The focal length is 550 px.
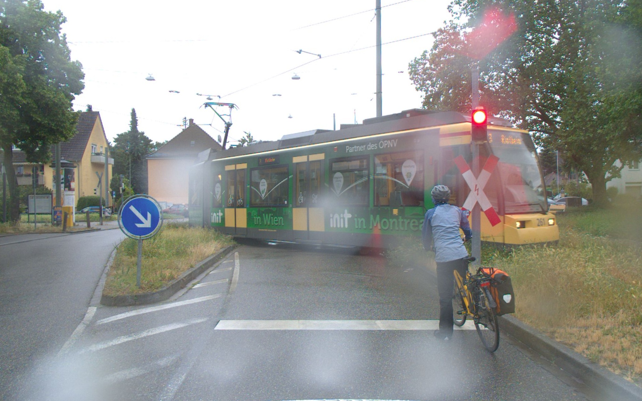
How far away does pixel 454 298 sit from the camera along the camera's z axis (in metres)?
5.86

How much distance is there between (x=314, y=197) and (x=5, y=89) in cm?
1923

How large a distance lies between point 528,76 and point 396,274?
27.3 metres

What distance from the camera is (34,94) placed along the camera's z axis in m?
28.5

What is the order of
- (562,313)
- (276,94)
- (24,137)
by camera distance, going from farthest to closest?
(24,137)
(276,94)
(562,313)

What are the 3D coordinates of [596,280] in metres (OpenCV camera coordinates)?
(3.44, 0.95, 6.79)

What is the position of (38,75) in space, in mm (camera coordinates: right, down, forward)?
(-14833, -6255, 28758)

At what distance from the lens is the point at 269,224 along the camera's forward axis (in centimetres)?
1756

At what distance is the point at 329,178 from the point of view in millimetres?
15013

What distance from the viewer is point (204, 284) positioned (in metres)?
9.43

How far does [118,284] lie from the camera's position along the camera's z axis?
8710 mm

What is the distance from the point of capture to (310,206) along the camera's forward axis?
15.8 m

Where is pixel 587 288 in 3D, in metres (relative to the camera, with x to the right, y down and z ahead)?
(3.34, 1.05, 6.84)

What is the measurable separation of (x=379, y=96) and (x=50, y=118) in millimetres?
16705

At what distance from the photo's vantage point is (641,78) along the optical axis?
2224 cm

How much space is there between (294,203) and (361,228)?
10.4 ft

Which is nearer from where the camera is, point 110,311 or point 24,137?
point 110,311

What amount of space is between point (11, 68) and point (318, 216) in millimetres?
15545

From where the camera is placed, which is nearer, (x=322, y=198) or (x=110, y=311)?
(x=110, y=311)

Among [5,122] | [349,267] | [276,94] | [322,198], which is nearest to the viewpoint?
[349,267]

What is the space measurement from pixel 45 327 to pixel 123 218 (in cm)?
184

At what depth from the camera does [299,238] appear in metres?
16.3

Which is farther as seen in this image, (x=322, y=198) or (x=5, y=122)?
(x=5, y=122)
